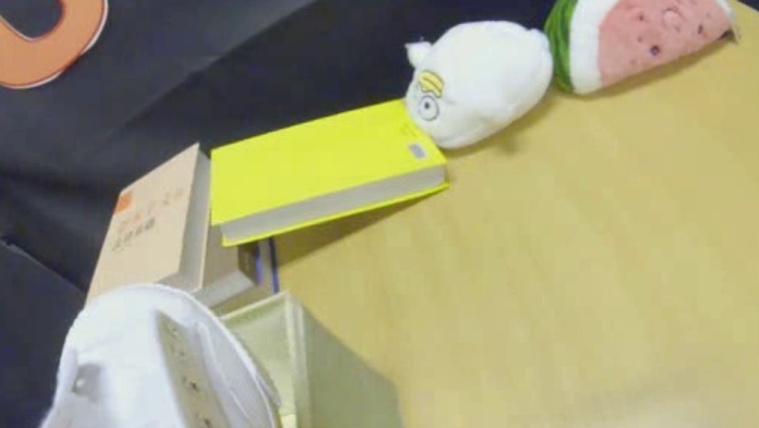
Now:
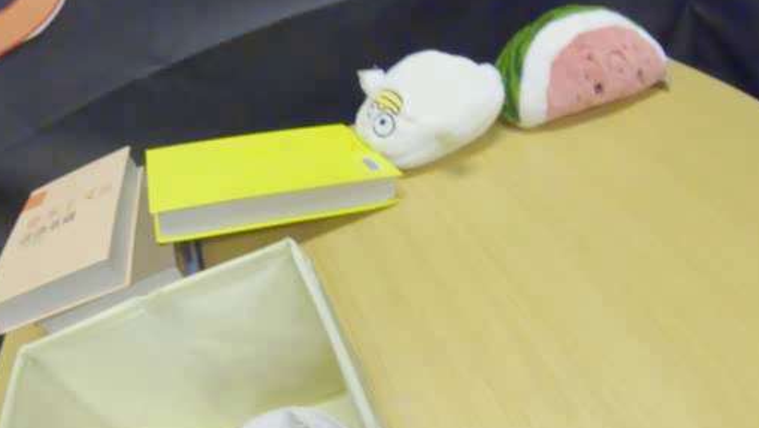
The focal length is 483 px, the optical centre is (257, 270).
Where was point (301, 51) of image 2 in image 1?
[356, 21]
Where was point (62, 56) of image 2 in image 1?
[121, 60]
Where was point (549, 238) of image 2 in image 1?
[587, 229]
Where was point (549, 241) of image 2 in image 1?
[587, 233]
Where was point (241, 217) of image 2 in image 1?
[294, 218]
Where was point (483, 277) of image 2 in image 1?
[516, 272]
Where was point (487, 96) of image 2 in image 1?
[531, 70]
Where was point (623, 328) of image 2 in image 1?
[638, 339]
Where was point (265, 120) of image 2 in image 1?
[331, 94]
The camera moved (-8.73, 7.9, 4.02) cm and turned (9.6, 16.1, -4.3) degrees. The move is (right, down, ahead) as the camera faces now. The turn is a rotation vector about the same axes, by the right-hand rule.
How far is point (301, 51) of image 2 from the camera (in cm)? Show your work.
Match in image 1: (356, 21)
Lens distortion: too large to triangulate
Depth by eye ≈ 68.4 cm
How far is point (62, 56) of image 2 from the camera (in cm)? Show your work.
Match in image 1: (121, 60)
Lens distortion: too large to triangulate
Depth by eye ≈ 62.8 cm
